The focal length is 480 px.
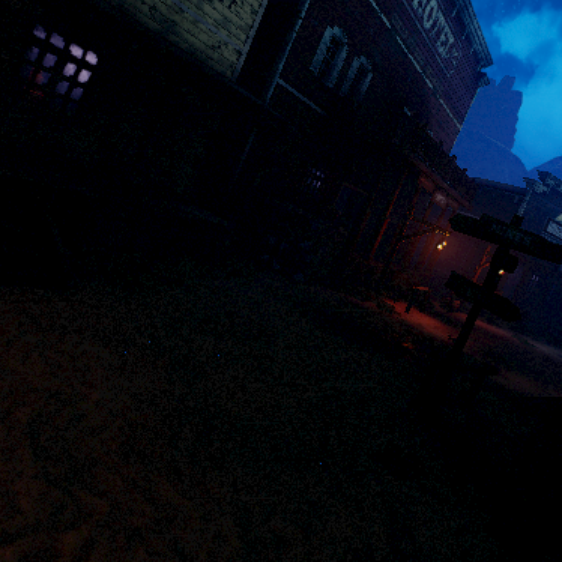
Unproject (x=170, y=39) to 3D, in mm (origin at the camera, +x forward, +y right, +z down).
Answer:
(10275, -2327, -5248)

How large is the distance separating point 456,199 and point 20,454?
63.1 feet

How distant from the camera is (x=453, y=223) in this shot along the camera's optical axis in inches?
279

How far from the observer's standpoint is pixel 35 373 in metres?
4.88

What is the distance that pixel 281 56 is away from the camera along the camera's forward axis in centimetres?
1302

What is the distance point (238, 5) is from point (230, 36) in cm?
74

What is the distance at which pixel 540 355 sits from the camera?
1886 cm

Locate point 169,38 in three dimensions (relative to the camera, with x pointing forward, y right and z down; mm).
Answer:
(10237, -2350, -5261)

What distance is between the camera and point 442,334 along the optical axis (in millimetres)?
14662

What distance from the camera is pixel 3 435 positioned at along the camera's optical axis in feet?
13.1

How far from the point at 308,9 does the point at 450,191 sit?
9.37 metres

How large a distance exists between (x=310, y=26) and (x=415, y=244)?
993cm

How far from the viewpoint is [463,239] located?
30.1m

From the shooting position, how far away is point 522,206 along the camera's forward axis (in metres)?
26.6

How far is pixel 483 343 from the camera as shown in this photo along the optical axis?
16.2m

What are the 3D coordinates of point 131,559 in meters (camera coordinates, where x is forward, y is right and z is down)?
(3.34, -0.89, 1.70)
